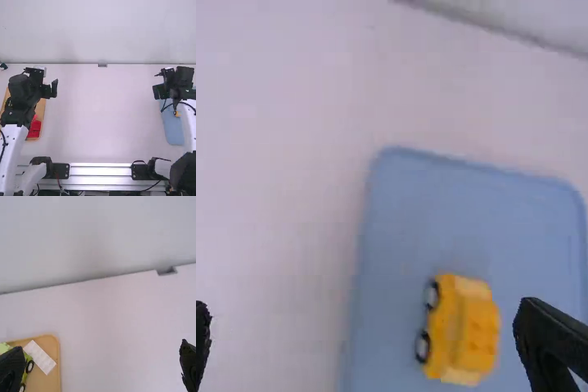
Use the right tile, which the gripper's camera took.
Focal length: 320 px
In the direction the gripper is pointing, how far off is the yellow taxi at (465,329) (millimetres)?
124 mm
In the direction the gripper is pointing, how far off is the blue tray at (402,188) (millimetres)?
249 mm
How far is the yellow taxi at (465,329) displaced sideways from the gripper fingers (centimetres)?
8.6 cm right
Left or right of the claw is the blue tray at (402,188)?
right
